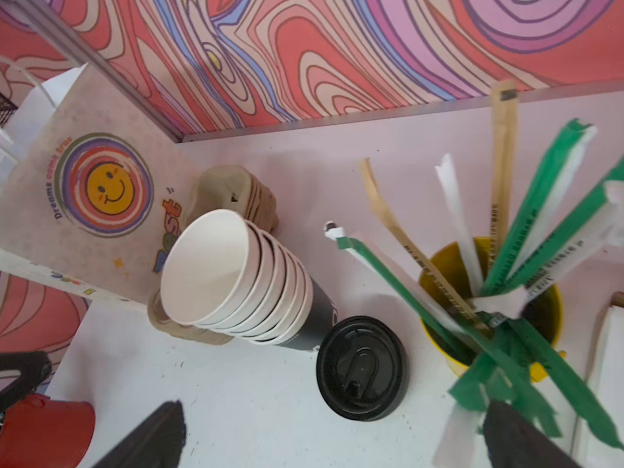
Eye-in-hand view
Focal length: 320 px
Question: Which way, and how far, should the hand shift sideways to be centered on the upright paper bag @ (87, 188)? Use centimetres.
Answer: From here, 28.7 cm to the left.

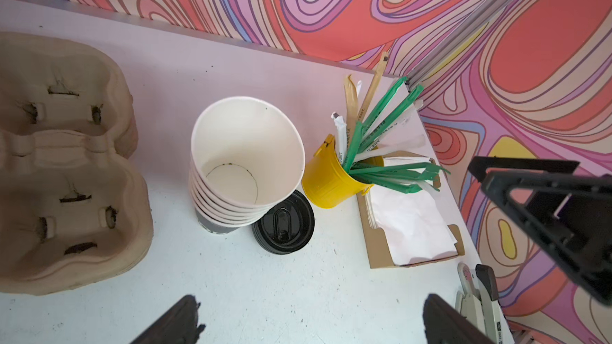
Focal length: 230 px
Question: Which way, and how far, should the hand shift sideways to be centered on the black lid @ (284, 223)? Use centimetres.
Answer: From here, 3.7 cm to the left.

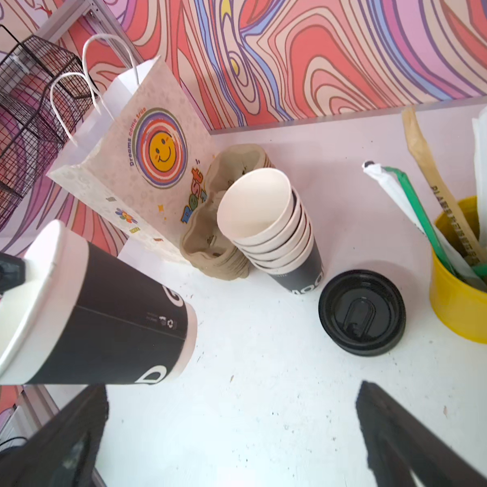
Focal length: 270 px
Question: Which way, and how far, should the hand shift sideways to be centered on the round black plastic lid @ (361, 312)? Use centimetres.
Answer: From here, 15.5 cm to the right.

